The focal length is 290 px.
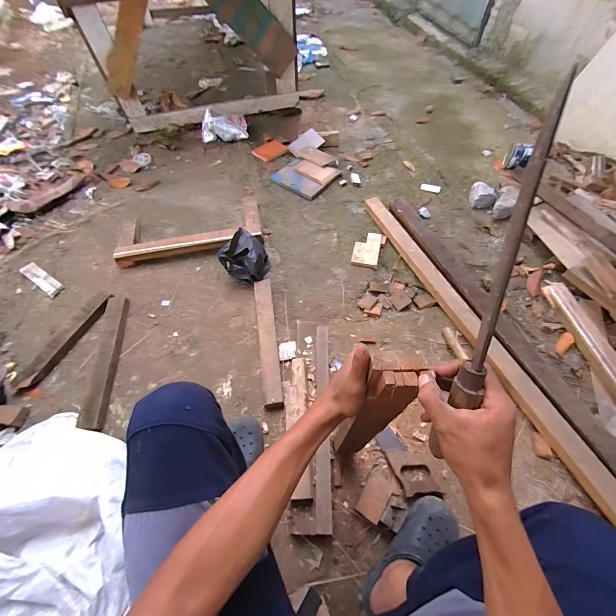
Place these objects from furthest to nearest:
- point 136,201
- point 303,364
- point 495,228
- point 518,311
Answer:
1. point 136,201
2. point 495,228
3. point 518,311
4. point 303,364

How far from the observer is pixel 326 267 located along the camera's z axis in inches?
45.88

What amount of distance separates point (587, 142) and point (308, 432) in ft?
7.008

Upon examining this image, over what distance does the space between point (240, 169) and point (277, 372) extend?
1139 mm

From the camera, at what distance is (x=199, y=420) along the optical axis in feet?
1.278

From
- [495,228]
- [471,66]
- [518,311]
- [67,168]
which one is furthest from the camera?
[471,66]

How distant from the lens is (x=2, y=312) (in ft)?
3.608

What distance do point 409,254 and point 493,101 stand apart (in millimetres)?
1331

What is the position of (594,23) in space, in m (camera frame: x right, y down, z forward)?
(1.322, -1.315, 1.358)

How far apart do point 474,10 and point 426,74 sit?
0.422 m

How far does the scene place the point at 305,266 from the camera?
1.173 m

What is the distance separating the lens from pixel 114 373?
3.121ft

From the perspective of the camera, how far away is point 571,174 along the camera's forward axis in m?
1.343

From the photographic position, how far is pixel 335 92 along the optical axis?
6.332 feet

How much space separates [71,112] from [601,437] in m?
3.153

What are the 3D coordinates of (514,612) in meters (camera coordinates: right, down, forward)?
(0.171, 0.252, 0.244)

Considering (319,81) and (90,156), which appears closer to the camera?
(90,156)

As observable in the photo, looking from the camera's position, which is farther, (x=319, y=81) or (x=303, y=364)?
(x=319, y=81)

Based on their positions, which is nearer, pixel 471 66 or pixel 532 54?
pixel 532 54

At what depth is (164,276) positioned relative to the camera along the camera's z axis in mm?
1168

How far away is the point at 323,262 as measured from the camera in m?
1.179

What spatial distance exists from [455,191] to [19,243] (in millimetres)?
1967

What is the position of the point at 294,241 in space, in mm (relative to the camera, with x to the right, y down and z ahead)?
(-59, -283, 1246)
